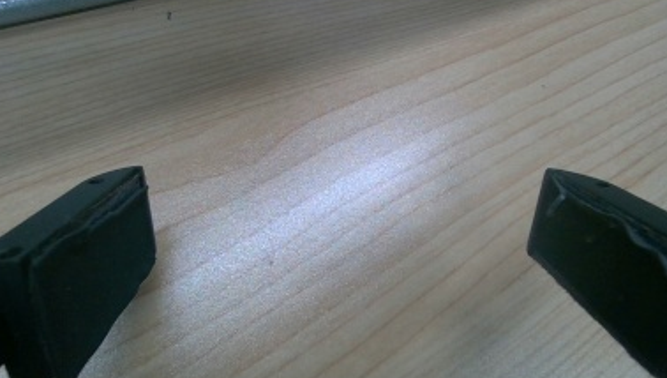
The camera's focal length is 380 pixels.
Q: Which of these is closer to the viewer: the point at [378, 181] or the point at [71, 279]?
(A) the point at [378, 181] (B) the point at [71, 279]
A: (B) the point at [71, 279]
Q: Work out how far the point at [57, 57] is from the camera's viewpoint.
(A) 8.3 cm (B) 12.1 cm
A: (B) 12.1 cm
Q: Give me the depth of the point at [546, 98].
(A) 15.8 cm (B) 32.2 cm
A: (A) 15.8 cm
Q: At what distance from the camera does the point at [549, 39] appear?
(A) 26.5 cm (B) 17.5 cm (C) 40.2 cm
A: (B) 17.5 cm
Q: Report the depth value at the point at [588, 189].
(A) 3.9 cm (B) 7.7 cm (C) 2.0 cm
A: (B) 7.7 cm
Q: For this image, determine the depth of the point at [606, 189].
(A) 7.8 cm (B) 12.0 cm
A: (A) 7.8 cm
